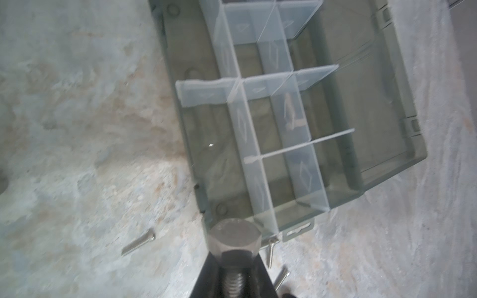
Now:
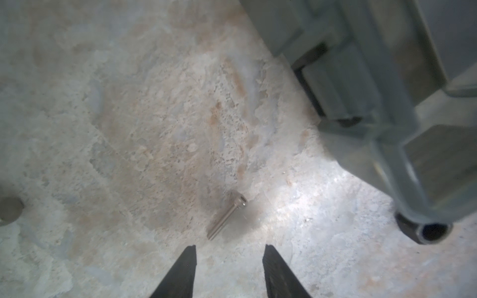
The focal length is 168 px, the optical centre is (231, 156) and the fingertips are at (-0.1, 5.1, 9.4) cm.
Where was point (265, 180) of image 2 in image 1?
[170, 229]
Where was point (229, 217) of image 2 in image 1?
[141, 246]
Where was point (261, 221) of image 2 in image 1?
[158, 254]
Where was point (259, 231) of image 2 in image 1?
[154, 261]
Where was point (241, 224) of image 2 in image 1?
[146, 252]
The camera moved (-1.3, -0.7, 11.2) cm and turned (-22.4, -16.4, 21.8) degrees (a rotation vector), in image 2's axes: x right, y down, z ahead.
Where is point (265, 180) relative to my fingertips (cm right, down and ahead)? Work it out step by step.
Same point in image 1: (170, 229)
Lens distortion: small, but non-square pixels can throw off triangulation
Depth by eye ≈ 10.1 cm
Right of the camera ≈ 2.1 cm
Down from the camera ≈ 1.3 cm
From the fingertips = (right, down, depth) − fingertips = (2.1, 1.3, 10.1) − (-0.1, 5.1, 9.4) = (2.2, -3.8, 0.7) cm
Would the fingertips close on that exact spot? no
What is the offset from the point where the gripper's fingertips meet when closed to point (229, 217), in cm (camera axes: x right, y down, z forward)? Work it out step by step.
Same point in image 1: (141, 246)
Lens distortion: small, but non-square pixels can throw off triangulation
Depth by eye ≈ 10.6 cm
Right of the camera ≈ -0.1 cm
Down from the camera ≈ 3.6 cm
From the fingertips = (right, down, depth) − fingertips = (-0.1, 3.6, 10.6) − (-0.1, 5.1, 9.4) = (0.0, -1.5, 1.2) cm
Would the fingertips close on that exact spot? no
